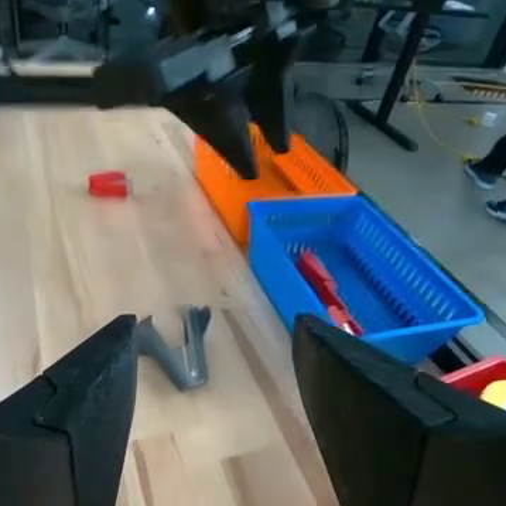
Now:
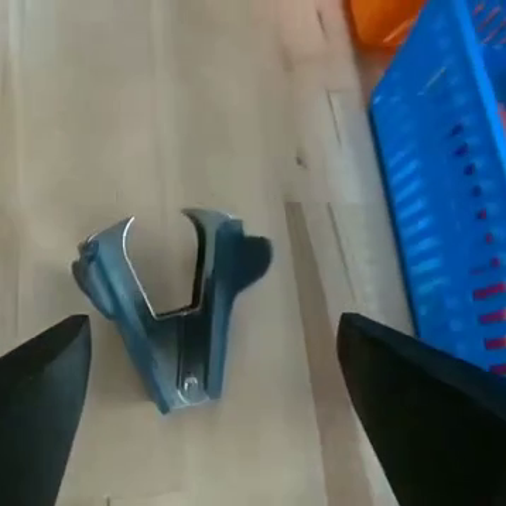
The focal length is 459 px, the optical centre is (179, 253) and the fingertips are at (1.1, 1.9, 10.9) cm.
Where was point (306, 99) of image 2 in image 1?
[218, 268]
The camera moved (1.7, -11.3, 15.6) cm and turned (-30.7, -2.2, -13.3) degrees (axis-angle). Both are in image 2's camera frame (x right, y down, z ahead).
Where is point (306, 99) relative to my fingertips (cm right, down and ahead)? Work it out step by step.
In image 1: (218, 268)
Lens distortion: small
Without the rotation = (218, 268) rotated by (30.7, 2.2, 13.3) degrees = (269, 15)
Shift in y = 15 - 99 = -84 px
Pixels from centre = 15 - 253 = -238 px
Depth = (focal length · move down - pixels from centre · move ahead) / shift = (459 · (-11.3) - (-238) · 15.6) / (-84) = (-5186.7 - (-3712.8)) / (-84) = -1473.9 / (-84) = 17.5 cm
Right of the camera = (x - centre x) · depth / focal length = (306 - 179) · 17.5 / 459 = 4.8 cm
Down from the camera = (y - centre y) · depth / focal length = (99 - 253) · 17.5 / 459 = -5.9 cm
From the fingertips = (right, down, depth) - fingertips = (4.8, -5.9, 17.5) - (1.1, 1.9, 10.9) = (3.7, -7.8, 6.6) cm
Between the fingers? no
